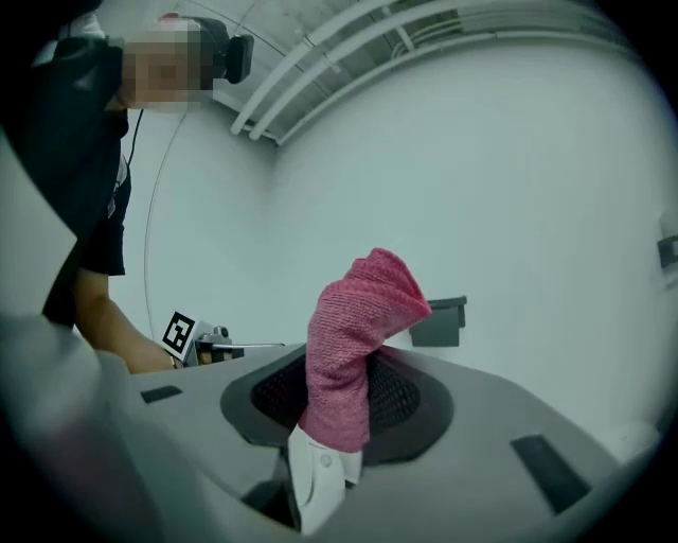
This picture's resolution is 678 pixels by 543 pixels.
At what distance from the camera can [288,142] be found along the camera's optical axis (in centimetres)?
130.6

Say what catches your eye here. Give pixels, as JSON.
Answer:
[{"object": "cloth", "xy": [356, 338]}]

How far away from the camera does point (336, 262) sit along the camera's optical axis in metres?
0.74

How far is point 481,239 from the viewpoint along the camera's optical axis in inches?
15.84

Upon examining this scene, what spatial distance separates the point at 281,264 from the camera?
102.4 cm

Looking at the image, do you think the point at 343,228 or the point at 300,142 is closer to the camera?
the point at 343,228

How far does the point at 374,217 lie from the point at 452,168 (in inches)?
14.38

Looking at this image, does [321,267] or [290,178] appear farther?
[290,178]

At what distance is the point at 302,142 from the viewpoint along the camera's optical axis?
1137 mm

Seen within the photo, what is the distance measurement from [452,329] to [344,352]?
413 mm

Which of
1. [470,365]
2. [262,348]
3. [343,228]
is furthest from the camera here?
[343,228]

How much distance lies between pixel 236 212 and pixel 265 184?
43.8cm

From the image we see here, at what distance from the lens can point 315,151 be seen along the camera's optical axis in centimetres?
99.3

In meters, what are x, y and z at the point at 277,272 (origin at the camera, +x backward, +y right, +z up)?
(-1.046, -0.428, -0.020)

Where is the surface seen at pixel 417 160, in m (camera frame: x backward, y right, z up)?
(-0.549, 0.319, 0.445)

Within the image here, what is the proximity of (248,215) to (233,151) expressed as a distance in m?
0.65

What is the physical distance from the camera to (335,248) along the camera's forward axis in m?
0.76

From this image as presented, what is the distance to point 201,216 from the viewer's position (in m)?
0.86
